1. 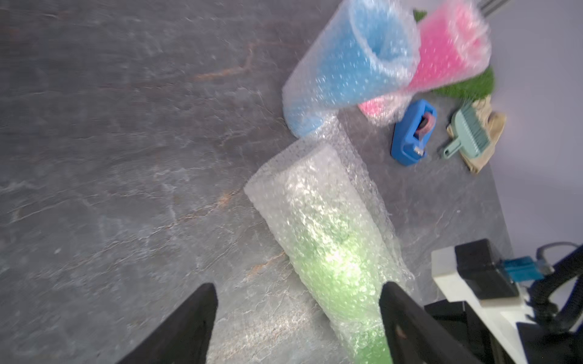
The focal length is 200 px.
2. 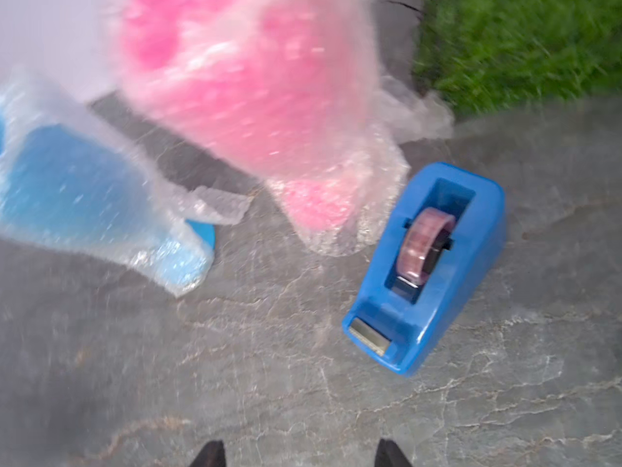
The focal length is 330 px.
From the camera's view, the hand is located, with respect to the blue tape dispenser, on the left.
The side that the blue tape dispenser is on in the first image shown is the right.
